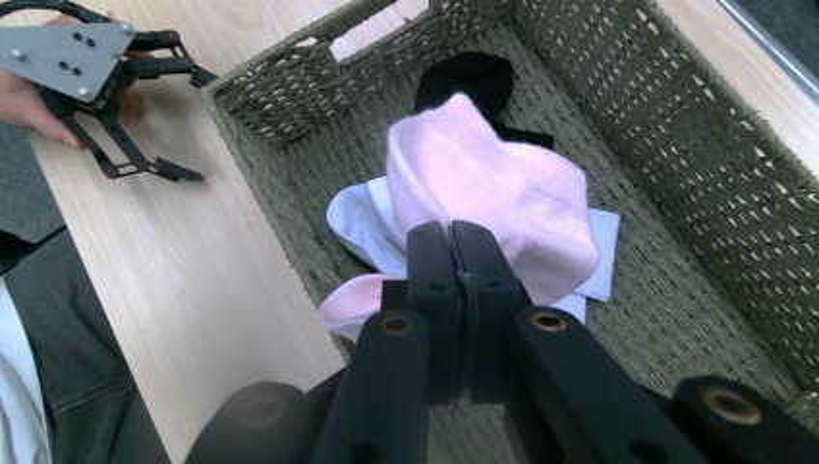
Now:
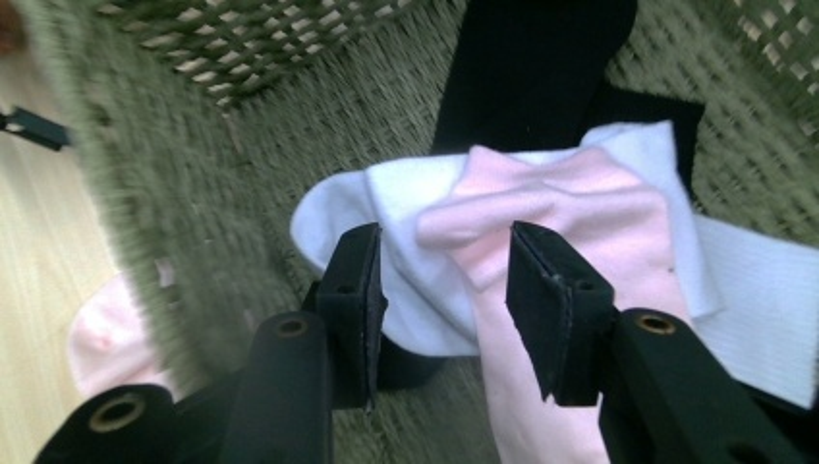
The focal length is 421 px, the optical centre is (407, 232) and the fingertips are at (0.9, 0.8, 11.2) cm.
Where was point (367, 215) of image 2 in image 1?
[368, 208]
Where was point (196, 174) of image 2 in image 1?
[278, 191]
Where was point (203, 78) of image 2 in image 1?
[269, 135]
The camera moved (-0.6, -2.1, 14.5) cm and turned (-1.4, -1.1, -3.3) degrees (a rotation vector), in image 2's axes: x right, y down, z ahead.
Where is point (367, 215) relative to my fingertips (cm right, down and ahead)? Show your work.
Match in image 1: (368, 208)
Lens distortion: small
Without the rotation = (368, 208) rotated by (1.4, 1.1, 3.3) degrees = (378, 196)
Shift in y = 196 − 215 = -19 px
Pixels from centre = 196 − 232 = -36 px
Depth = (focal length × move down − pixels from centre × move ahead) ÷ shift = (421 × (-2.1) − (-36) × 14.5) ÷ (-19) = (-884.1 − (-522)) ÷ (-19) = -362.1 ÷ (-19) = 19.1 cm
Right of the camera = (x − centre x) × depth ÷ focal length = (367 − 407) × 19.1 ÷ 421 = -1.8 cm
Down from the camera = (y − centre y) × depth ÷ focal length = (215 − 232) × 19.1 ÷ 421 = -0.8 cm
Offset = (right, down, depth) − fingertips = (-1.8, -0.8, 19.1) − (0.9, 0.8, 11.2) = (-2.7, -1.6, 7.9) cm
Between the fingers? no
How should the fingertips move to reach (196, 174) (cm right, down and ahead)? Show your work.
Match in image 1: (278, 191)
Lens distortion: small
Without the rotation = (278, 191) rotated by (1.4, 1.1, 3.3) degrees = (289, 174)
Shift in x = 289 − 196 = 93 px
Pixels from centre = 289 − 407 = -118 px
Depth = (focal length × move right − pixels from centre × move ahead) ÷ shift = (421 × (-0.6) − (-118) × 14.5) ÷ 93 = (-252.6 − (-1711)) ÷ 93 = 1458.4 ÷ 93 = 15.7 cm
Right of the camera = (x − centre x) × depth ÷ focal length = (196 − 407) × 15.7 ÷ 421 = -7.9 cm
Down from the camera = (y − centre y) × depth ÷ focal length = (174 − 232) × 15.7 ÷ 421 = -2.2 cm
Offset = (right, down, depth) − fingertips = (-7.9, -2.2, 15.7) − (0.9, 0.8, 11.2) = (-8.8, -3.0, 4.5) cm
Between the fingers? no
